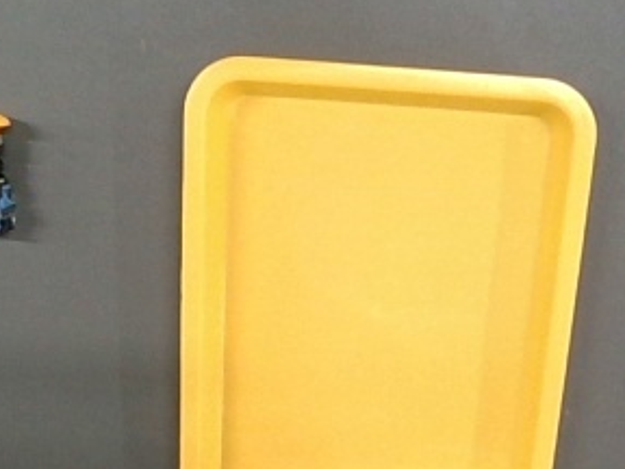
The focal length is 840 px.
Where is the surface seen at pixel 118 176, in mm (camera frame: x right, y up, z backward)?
(-133, 38, -592)

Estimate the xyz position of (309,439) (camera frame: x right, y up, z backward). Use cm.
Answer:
(-0.2, -15.1, -60.8)

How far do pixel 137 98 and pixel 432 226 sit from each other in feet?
0.712

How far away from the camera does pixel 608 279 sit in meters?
0.581

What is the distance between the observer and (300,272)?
591mm

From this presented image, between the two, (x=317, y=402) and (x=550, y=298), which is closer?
(x=550, y=298)

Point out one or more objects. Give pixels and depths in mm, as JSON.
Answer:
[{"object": "yellow tray", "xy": [198, 302], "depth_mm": 570}]

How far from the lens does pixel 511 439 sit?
0.599 meters

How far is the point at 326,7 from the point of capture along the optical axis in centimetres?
56.8

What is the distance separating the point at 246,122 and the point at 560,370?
272mm

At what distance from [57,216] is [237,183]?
0.423ft

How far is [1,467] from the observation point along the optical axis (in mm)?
626

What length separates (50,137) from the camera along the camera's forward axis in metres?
0.592

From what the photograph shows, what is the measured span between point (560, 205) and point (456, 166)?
74 mm

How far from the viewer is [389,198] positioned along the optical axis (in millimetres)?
581

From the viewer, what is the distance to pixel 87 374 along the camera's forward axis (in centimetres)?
61.3

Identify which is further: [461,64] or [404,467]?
[404,467]
